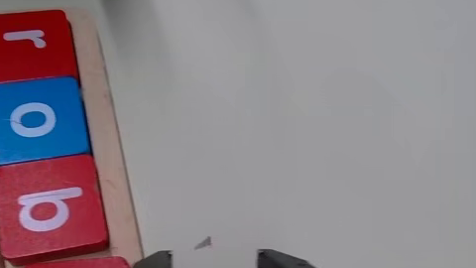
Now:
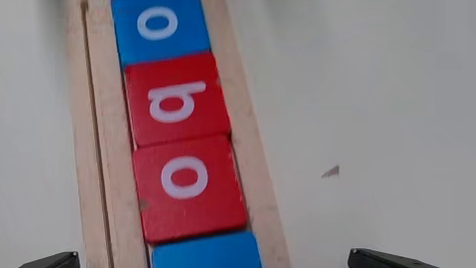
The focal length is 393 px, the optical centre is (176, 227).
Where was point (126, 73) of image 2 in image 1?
out of view
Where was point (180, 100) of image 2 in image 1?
[54, 207]
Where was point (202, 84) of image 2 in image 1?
[79, 190]
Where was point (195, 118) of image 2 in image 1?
[70, 226]
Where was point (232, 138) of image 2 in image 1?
[110, 245]
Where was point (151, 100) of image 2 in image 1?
[22, 206]
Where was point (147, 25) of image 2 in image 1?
[22, 121]
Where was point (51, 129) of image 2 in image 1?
out of view
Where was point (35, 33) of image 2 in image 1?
out of view
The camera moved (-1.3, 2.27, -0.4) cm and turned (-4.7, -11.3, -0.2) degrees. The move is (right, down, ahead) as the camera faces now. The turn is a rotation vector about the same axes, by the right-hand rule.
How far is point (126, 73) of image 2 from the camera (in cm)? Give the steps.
In image 1: out of view, so can't triangulate
Depth ≈ 12.0 cm
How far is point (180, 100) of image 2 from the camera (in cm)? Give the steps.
In image 1: (54, 207)
Lens distortion: small
Corrected for the turn = (54, 207) rotated by (4.7, 11.3, 0.2) degrees = (135, 176)
Parallax in y = 176 - 100 = 76 px
Pixels from centre = 176 - 227 = -51 px
Depth = (focal length · move down - pixels from centre · move ahead) / parallax = (393 · 2.27 - (-51) · (-0.4)) / 76 = (892.11 - 20.4) / 76 = 871.71 / 76 = 11.5 cm
